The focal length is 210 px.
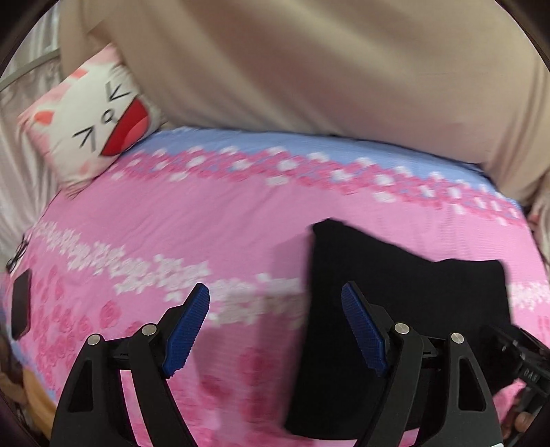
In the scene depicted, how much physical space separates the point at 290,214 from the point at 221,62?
34.7 cm

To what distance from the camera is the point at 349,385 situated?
0.145m

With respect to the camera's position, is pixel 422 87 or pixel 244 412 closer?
pixel 244 412

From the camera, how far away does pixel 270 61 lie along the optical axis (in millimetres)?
300

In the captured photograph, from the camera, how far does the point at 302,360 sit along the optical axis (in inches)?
6.70

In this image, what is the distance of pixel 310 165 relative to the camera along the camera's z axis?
15.26 inches

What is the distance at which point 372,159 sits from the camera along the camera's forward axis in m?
0.410

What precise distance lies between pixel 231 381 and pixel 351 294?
0.143 metres

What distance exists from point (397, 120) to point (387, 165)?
10.3 cm

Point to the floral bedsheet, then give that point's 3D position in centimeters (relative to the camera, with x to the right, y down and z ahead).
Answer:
(213,220), at (-8.9, -1.4, 29.2)

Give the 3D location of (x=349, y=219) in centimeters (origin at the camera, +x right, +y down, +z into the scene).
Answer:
(10.6, -1.6, 29.5)

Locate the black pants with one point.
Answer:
(395, 275)

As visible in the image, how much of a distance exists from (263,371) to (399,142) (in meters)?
0.503

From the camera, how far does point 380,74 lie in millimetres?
256

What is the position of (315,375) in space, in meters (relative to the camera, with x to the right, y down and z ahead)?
(0.036, 0.130, 0.157)

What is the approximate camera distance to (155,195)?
334 mm

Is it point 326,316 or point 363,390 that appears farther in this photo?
point 326,316

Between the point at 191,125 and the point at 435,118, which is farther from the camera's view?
the point at 191,125

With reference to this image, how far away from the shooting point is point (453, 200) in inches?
12.91
